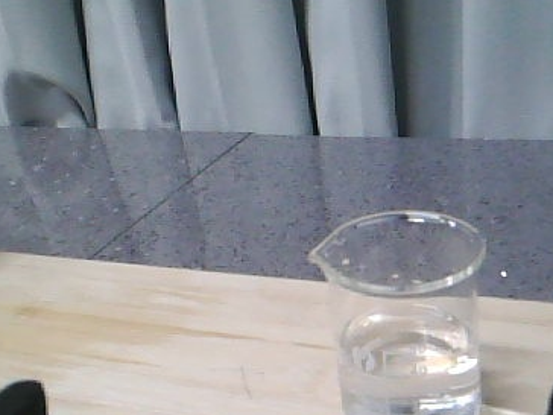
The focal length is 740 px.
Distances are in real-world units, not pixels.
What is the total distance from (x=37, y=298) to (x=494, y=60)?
329 millimetres

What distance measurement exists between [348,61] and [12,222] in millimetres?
254

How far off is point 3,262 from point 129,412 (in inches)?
6.30

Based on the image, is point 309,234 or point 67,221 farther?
point 67,221

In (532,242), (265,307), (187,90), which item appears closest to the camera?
(265,307)

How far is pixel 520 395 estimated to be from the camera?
240mm

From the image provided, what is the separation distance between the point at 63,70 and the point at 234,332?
1.375 ft

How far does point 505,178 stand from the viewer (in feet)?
1.494

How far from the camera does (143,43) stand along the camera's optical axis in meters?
0.604

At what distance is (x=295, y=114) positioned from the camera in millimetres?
583

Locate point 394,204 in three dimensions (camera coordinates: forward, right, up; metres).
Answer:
(0.440, 0.070, 0.002)

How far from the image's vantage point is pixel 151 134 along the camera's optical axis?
629 mm

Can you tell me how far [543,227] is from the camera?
15.33 inches

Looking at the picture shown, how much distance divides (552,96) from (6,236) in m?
0.364

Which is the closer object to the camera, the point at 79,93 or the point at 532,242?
the point at 532,242

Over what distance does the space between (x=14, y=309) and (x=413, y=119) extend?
1.090 ft

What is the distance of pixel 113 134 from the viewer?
64.1 cm

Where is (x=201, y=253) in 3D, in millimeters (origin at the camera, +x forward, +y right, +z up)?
(411, -41, -25)

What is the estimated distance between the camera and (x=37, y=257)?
0.385 meters

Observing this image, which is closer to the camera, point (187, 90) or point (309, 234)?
point (309, 234)

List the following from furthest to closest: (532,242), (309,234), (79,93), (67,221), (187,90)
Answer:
(79,93) → (187,90) → (67,221) → (309,234) → (532,242)

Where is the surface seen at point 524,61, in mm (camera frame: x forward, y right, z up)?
(493, 165, 97)

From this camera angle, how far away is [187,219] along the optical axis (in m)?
0.456
